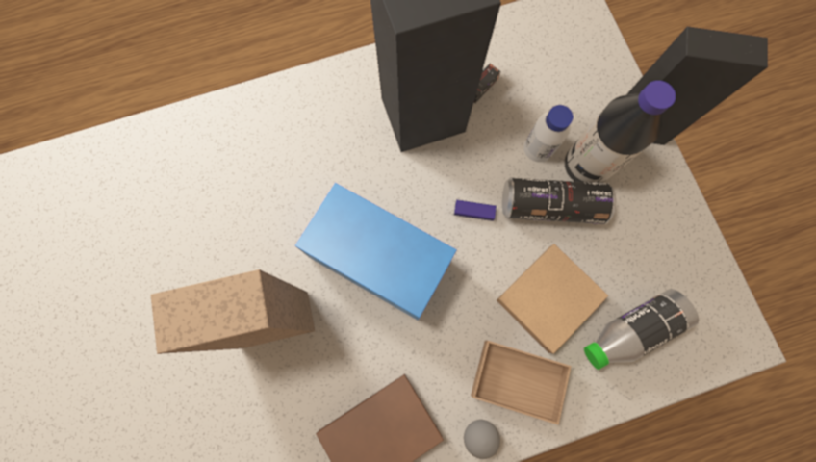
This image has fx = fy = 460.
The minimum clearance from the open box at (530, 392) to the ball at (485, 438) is 20 mm.
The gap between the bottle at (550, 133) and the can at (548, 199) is 36 mm.
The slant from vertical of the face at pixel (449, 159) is 90 deg.
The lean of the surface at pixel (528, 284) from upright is 90 deg.
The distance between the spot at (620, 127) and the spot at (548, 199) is 120 mm.
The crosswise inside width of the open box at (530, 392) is 65 mm.
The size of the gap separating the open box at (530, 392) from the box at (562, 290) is 8 mm.
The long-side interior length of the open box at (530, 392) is 99 mm.
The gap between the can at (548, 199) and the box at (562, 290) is 30 mm.
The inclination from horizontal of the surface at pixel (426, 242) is 0 deg.
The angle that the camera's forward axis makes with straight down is 13 deg.
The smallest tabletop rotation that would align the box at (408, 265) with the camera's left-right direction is 30 deg.
